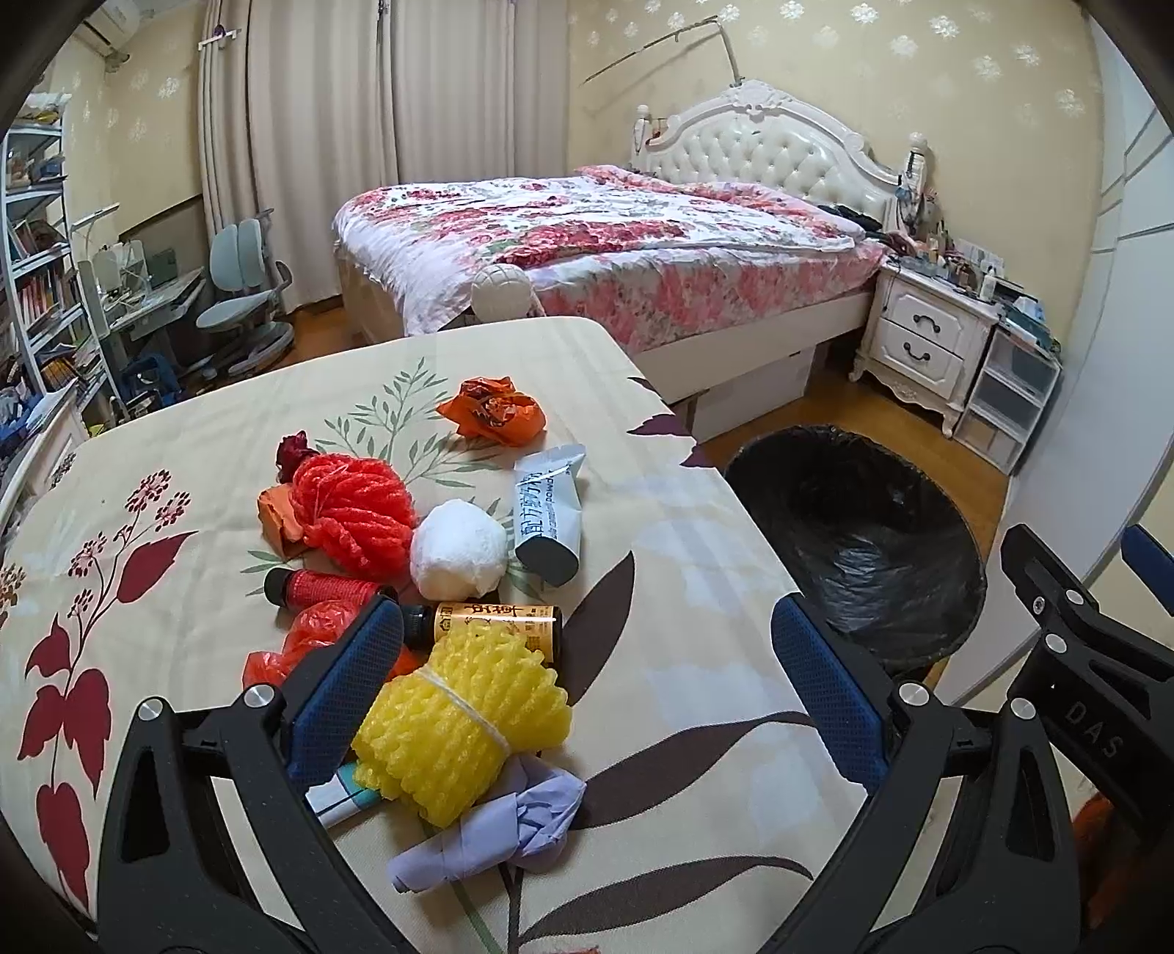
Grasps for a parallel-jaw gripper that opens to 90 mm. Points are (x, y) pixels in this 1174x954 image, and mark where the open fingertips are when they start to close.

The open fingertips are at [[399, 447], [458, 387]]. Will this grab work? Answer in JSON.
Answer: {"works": false, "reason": "misses"}

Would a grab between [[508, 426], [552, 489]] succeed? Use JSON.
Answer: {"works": false, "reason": "finger_hits_object"}

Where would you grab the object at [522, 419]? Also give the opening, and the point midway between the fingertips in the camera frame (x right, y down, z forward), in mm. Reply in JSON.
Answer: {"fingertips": [[429, 415], [552, 430]], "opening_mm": 87, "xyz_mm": [-65, -33, 287]}

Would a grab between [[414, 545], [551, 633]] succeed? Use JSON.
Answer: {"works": false, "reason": "misses"}

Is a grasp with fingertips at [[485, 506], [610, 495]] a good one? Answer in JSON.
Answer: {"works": true}

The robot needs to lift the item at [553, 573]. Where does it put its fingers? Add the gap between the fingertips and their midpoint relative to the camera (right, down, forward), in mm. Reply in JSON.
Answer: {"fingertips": [[497, 512], [601, 515]], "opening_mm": 54, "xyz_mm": [-21, 21, 234]}

